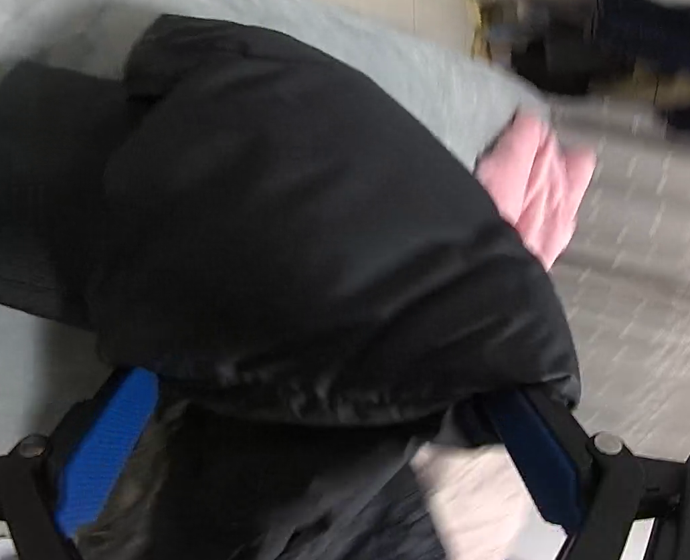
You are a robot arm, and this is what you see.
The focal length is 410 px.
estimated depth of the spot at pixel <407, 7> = 4 ft.
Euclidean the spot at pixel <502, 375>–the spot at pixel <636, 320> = 8 ft.
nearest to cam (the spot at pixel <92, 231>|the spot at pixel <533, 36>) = The spot at pixel <92, 231>.
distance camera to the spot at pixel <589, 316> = 6 ft.
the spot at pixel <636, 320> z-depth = 6 ft.
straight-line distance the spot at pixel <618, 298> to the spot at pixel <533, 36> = 5 ft.
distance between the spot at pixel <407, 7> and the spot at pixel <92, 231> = 4 ft.
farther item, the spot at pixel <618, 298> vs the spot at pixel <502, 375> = The spot at pixel <618, 298>.
